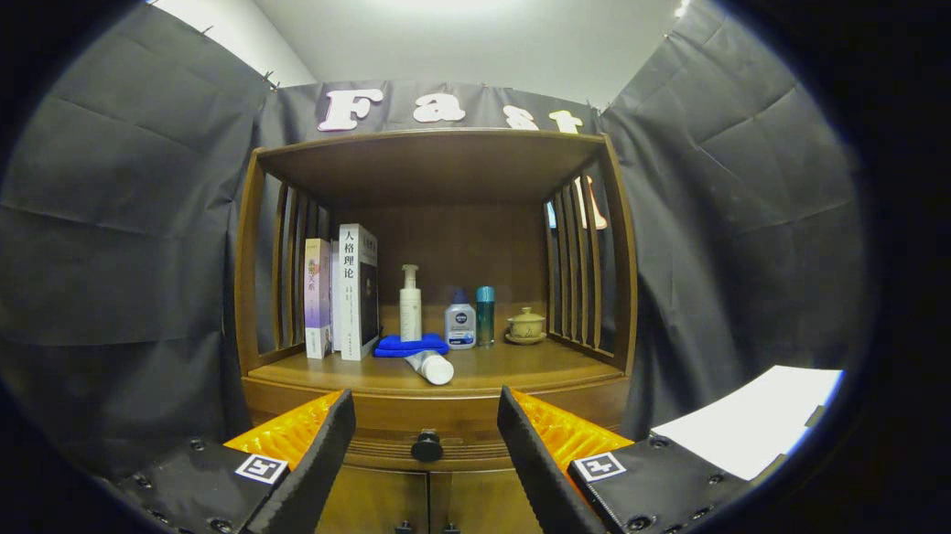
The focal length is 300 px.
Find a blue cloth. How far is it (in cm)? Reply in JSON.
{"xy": [389, 348], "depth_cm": 52.6}
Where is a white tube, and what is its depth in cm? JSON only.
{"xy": [429, 365], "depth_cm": 36.2}
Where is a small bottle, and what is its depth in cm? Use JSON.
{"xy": [458, 315], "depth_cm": 57.6}
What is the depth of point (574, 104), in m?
1.020
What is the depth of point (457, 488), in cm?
30.7
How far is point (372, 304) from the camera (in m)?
0.601
